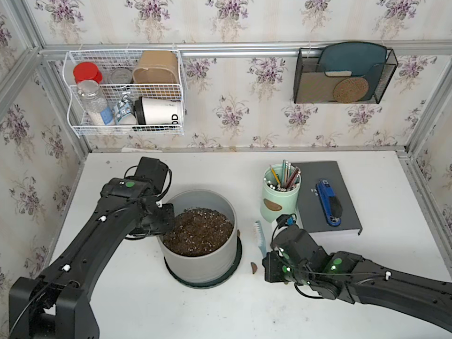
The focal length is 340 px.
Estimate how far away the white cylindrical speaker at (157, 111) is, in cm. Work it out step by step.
Real size ≈ 12.9 cm
Edges: (133, 111), (181, 111)
Apparent size = 181 - 133 = 48 px
Distance = focal length × real size / apparent size = 340 × 12.9 / 48 = 91.4 cm
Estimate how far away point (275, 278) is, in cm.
74.3
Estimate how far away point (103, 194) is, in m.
0.582
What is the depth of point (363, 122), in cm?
120.5
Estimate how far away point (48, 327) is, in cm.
45.4
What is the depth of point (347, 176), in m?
1.144
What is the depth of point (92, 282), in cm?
47.5
